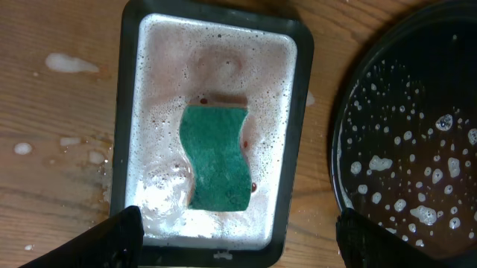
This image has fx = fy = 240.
left or right from the jaws to the green sponge at [211, 123]	left
the green sponge at [211, 123] depth along approach from the jaw tips	16.1 cm
